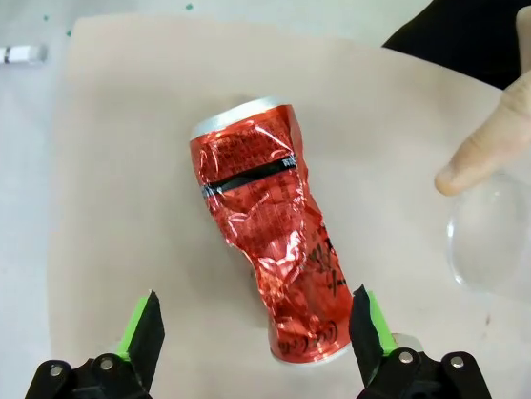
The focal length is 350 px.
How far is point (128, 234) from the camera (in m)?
0.194
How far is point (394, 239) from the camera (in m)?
0.196
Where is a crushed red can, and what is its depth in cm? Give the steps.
Position in the image: (247, 150)
Edge pixels: (236, 247), (322, 220)
Size in pixels = sqrt((322 - 236)^2 + (247 - 220)^2) = 90 px
Physical size ≈ 4.1 cm
Distance from the camera = focal length * physical size / size in pixels = 350 * 4.1 / 90 = 15.9 cm
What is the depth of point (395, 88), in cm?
18.6
